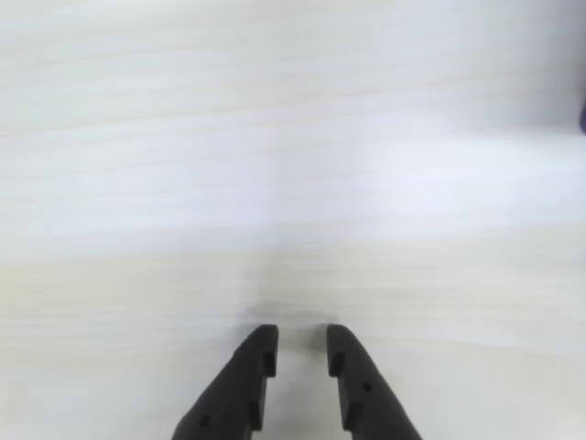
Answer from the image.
Prompt: Distance of the spot at (412, 147) from camera < 10 inches?
[A] Yes
[B] No
Response: A

Prompt: Less than 2 inches between the lens and the spot at (580, 242)?
[A] No
[B] Yes
Response: A

Prompt: Kindly provide the distance between the spot at (499, 246) and the spot at (407, 126).
[A] 2.3 inches
[B] 4.9 inches
Response: A

Prompt: Looking at this photo, what's the depth of the spot at (480, 155)?
[A] 4.9 inches
[B] 7.5 inches
[C] 17.8 inches
[D] 11.5 inches
Response: A

Prompt: Is the spot at (394, 194) less than 9.7 inches out from the lens?
[A] No
[B] Yes
Response: B

Prompt: Looking at this photo, what's the depth of the spot at (499, 246)?
[A] 20.8 inches
[B] 4.9 inches
[C] 10.1 inches
Response: B

Prompt: Camera distance of the spot at (164, 335)?
[A] 5.4 inches
[B] 3.5 inches
Response: A

Prompt: Along the viewing direction, how far away is the spot at (407, 126)?
[A] 5.0 inches
[B] 1.1 inches
[C] 1.8 inches
[D] 3.0 inches
Response: A

